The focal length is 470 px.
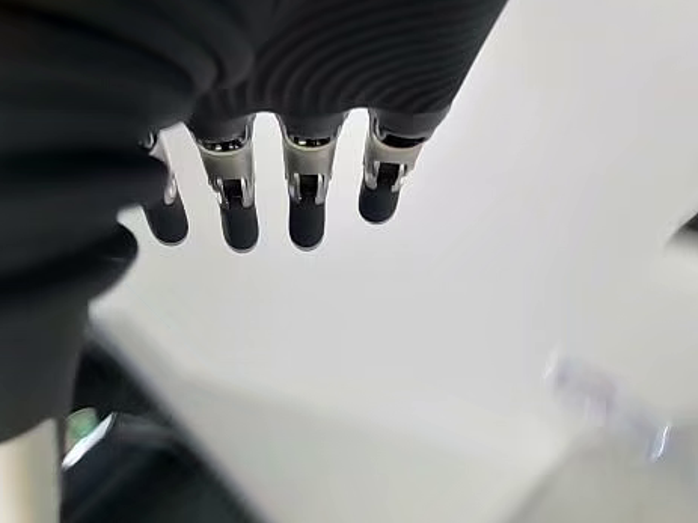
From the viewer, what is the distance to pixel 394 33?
74 mm

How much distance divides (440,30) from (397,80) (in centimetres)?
1.3

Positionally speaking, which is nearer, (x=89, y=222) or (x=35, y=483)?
(x=89, y=222)

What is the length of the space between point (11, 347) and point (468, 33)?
3.20 inches

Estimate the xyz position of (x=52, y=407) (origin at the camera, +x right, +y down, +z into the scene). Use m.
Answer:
(-0.049, 0.024, 0.073)

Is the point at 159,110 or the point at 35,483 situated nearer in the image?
the point at 159,110

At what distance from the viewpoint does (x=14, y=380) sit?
6.1cm

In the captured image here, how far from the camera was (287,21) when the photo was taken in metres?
0.067

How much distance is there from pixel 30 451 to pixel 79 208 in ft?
0.165

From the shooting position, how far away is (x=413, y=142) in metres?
0.138

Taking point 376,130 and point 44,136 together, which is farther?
point 376,130

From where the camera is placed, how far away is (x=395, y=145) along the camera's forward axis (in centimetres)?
13.8

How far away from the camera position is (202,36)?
5.6 cm

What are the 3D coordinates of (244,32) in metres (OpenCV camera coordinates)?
(-0.014, -0.030, 0.064)

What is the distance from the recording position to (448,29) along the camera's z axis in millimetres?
76

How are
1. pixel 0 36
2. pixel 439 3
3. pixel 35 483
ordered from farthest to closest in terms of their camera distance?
pixel 35 483 → pixel 439 3 → pixel 0 36

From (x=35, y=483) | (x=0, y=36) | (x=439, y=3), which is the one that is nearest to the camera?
(x=0, y=36)

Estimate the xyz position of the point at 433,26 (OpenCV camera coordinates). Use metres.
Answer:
(0.012, -0.035, 0.075)

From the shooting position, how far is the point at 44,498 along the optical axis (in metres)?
0.114

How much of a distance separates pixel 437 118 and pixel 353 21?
0.048 meters

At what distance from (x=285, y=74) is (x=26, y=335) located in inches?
2.17

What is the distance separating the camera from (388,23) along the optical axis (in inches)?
2.83
